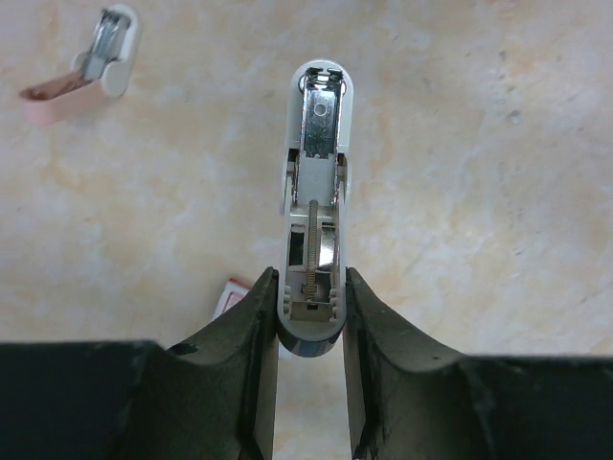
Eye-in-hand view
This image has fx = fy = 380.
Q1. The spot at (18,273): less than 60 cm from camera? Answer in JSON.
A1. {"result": true}

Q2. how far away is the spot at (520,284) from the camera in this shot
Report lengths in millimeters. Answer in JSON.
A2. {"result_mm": 274}

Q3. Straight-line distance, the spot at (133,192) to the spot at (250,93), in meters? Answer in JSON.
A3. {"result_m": 0.12}

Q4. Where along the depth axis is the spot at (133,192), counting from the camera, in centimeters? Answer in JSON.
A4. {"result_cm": 30}

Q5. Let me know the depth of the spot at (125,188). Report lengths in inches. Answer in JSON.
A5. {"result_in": 12}

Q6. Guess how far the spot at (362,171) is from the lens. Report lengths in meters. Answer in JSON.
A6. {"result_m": 0.28}

